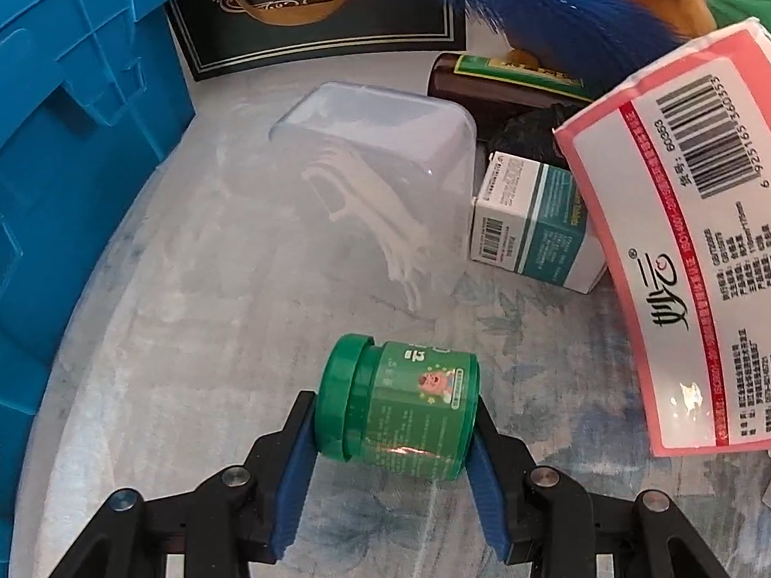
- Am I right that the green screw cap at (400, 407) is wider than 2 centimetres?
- yes
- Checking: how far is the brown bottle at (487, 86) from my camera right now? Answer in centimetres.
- 16.7 centimetres
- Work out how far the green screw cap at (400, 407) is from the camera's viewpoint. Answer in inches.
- 3.6 inches
